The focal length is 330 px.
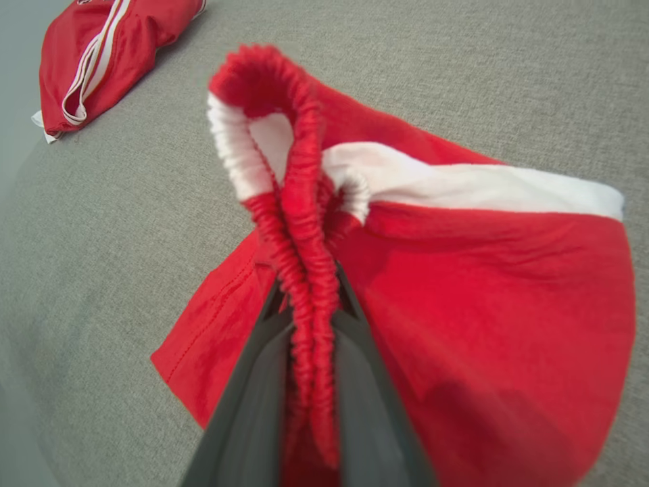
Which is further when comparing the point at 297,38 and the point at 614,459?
the point at 297,38

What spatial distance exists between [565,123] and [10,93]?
32.50 inches

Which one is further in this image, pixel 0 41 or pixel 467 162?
pixel 0 41

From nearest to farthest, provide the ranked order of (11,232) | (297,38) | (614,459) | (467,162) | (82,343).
(614,459) → (467,162) → (82,343) → (297,38) → (11,232)

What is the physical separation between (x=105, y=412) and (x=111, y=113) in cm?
27.6

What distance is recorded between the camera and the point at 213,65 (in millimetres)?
284

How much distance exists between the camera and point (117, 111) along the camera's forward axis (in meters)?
0.311

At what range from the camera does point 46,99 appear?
325 millimetres

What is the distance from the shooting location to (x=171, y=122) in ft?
0.890

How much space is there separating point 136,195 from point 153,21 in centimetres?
17.4

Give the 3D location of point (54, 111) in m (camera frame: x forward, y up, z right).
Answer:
(0.319, 0.138, -0.282)

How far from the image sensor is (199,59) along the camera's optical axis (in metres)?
0.295

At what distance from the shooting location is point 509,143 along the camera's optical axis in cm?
17.1

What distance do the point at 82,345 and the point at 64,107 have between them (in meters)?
0.241

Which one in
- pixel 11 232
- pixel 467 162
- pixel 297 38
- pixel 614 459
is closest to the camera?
pixel 614 459

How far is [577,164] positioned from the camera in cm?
15.7

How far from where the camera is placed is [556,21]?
197mm

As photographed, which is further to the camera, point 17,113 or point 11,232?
point 17,113

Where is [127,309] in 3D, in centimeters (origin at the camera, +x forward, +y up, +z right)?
(21.3, -4.5, -13.2)

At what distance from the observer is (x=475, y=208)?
145mm

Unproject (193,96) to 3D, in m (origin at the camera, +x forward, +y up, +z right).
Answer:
(0.274, 0.126, -0.111)

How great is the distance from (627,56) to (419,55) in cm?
10.6

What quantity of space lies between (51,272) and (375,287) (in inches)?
10.88
